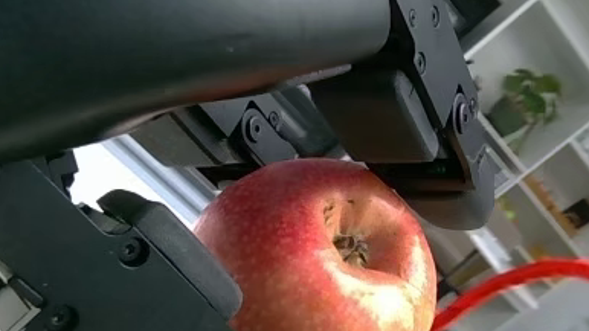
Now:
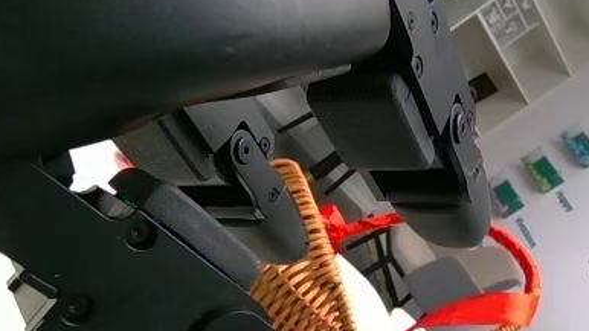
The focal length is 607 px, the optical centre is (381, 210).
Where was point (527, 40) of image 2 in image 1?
out of view
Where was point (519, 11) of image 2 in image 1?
out of view
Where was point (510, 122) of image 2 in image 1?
out of view
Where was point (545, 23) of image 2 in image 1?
out of view
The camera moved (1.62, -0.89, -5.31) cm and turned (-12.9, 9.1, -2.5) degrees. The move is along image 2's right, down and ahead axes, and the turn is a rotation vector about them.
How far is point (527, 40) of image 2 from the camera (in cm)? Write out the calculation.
Match in image 1: out of view, so can't triangulate
Depth: about 402.9 cm
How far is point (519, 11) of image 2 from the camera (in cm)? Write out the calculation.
Match in image 1: out of view, so can't triangulate
Depth: about 384.1 cm
